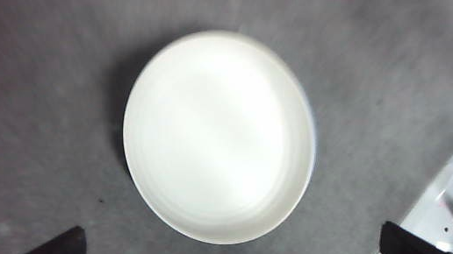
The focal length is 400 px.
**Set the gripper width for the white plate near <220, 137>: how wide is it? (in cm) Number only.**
20.1

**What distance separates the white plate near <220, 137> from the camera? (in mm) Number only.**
407

